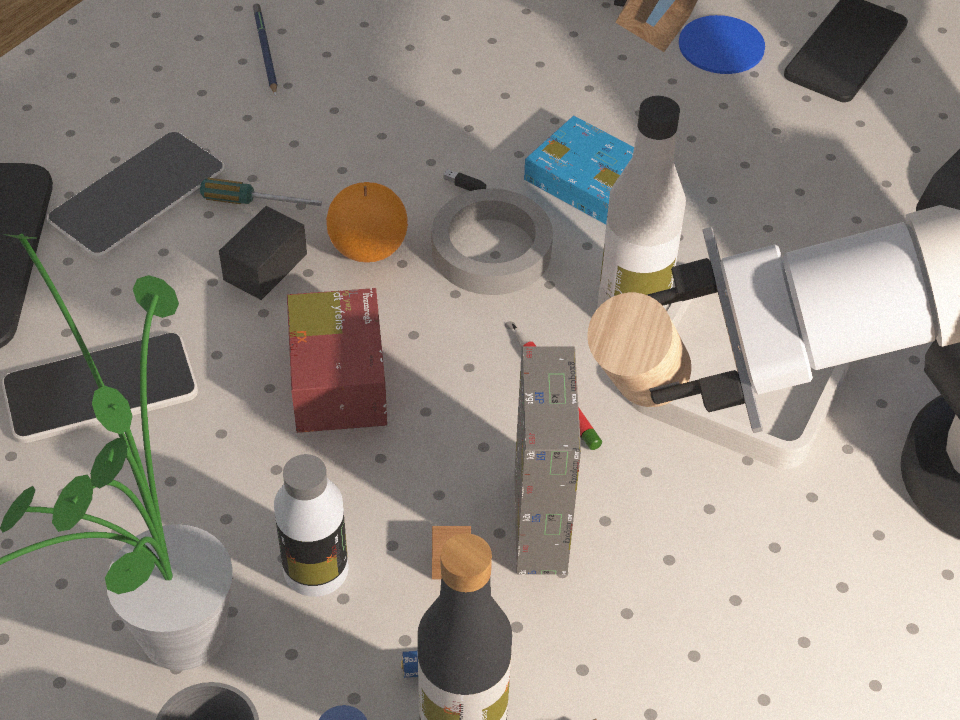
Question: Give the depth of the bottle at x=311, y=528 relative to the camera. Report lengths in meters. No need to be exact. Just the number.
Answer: 1.1

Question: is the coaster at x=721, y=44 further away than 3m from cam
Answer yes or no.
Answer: No

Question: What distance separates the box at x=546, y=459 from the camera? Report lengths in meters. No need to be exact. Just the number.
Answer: 1.1

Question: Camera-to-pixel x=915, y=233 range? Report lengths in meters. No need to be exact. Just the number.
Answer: 0.9

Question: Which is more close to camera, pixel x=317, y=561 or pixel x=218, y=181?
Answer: pixel x=317, y=561

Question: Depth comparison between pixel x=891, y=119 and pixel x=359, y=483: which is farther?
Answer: pixel x=891, y=119

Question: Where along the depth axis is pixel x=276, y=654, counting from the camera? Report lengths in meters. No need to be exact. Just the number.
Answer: 1.2

